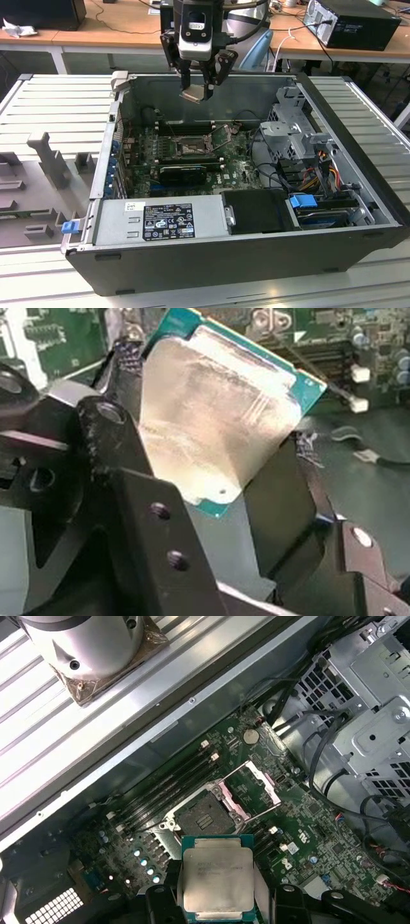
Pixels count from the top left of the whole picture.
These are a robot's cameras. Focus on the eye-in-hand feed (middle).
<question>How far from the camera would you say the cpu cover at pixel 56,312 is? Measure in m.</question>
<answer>0.308 m</answer>
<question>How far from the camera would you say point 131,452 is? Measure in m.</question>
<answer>0.102 m</answer>
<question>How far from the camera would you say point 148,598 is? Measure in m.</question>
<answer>0.070 m</answer>
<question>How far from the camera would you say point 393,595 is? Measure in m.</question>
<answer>0.112 m</answer>
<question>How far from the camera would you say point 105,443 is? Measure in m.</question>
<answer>0.101 m</answer>
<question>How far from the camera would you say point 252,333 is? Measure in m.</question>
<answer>0.317 m</answer>
